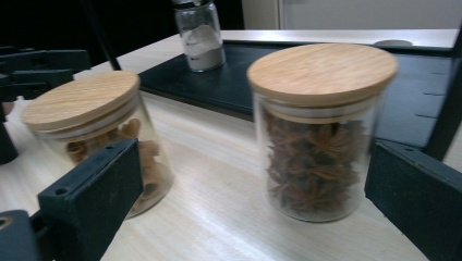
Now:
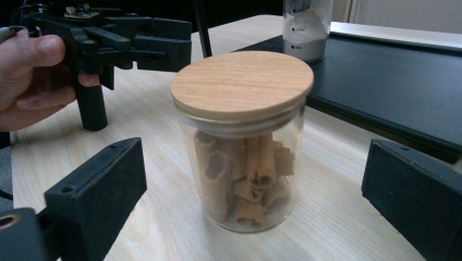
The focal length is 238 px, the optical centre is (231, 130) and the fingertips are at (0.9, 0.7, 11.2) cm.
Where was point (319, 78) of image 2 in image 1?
[216, 83]
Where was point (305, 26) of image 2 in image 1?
[202, 39]
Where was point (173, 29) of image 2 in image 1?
[70, 59]
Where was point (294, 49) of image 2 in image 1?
[194, 60]
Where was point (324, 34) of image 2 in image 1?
[217, 44]
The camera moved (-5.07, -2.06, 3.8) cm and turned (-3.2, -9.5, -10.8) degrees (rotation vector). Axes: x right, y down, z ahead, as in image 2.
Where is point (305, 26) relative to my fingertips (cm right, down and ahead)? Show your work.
In image 1: (202, 39)
Lens distortion: small
With the camera's turn undone = (202, 39) rotated by (3.2, 9.5, 10.8) degrees = (260, 23)
Disparity in x = 260 − 305 = -45 px
Pixels from centre = 260 − 231 = 29 px
Depth = (focal length × move right − pixels from centre × move ahead) ÷ disparity = (238 × (-5.07) − 29 × 3.8) ÷ (-45) = (-1206.66 − 110.2) ÷ (-45) = -1316.86 ÷ (-45) = 29.3 cm
Right of the camera ≈ 9.2 cm
Down from the camera ≈ -13.0 cm
From the fingertips = (right, down, depth) − fingertips = (9.2, -13.0, 29.3) − (0.9, 0.7, 11.2) = (8.3, -13.7, 18.1) cm
Between the fingers? no
